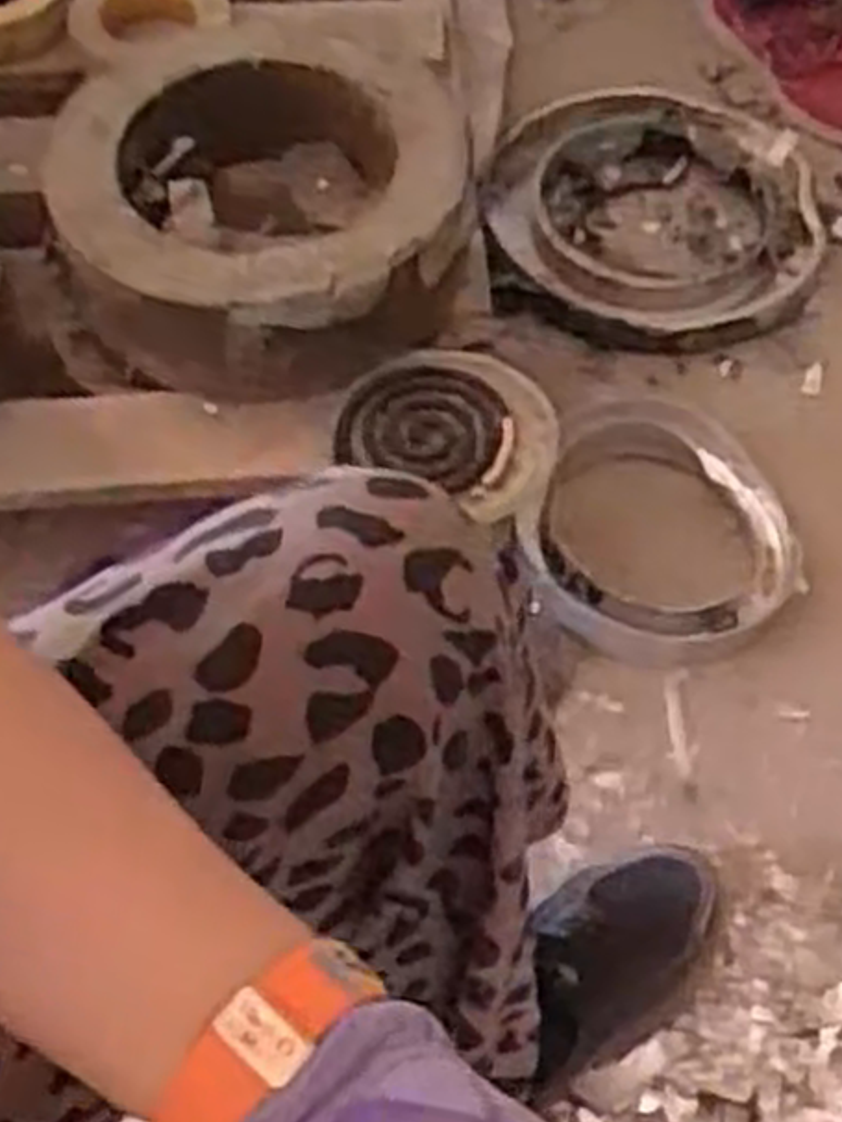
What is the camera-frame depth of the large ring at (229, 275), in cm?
98.2
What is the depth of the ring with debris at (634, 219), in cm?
120.0
